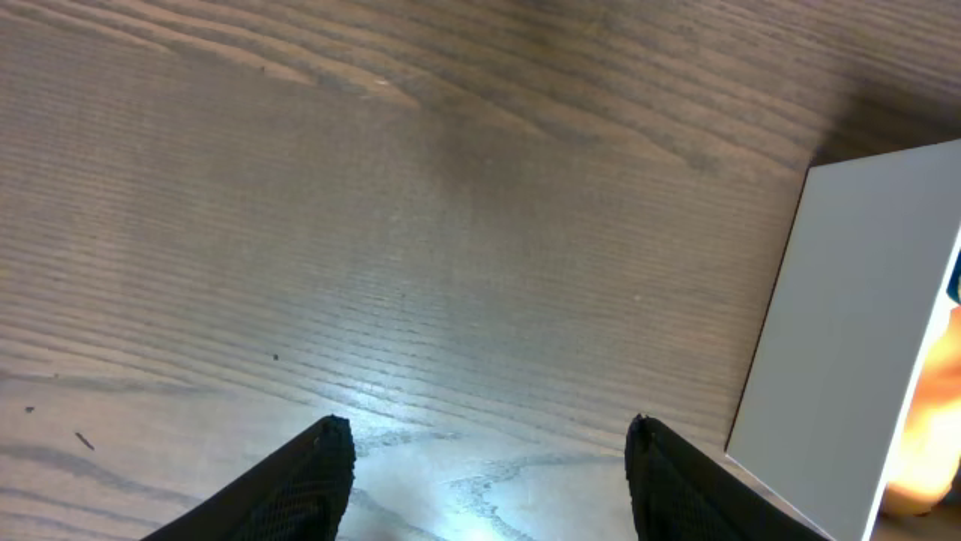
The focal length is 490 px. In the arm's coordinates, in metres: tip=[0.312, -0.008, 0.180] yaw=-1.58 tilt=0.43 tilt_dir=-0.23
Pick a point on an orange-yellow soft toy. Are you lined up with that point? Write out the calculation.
Orange-yellow soft toy: pixel (925, 457)
Where the gripper would land: (451, 316)
Error right in the picture ≈ 0.273 m
Error up in the picture ≈ -0.079 m
Picture right, in the arm's axes = (cos(yaw), sin(yaw)) = (cos(-1.58), sin(-1.58)) = (-0.009, -1.000)
Picture up, in the arm's axes = (-sin(yaw), cos(yaw)) = (1.000, -0.009)
Move = error right * picture right + error up * picture up = 0.273 * (-0.009, -1.000) + (-0.079) * (1.000, -0.009) = (-0.081, -0.272) m
Goal = tip + move = (0.312, -0.008) + (-0.081, -0.272) = (0.231, -0.280) m
Length of the move = sqrt((-0.081)^2 + (-0.272)^2) = 0.284 m
Lined up (within 0.02 m)? 0.284 >= 0.02, so no
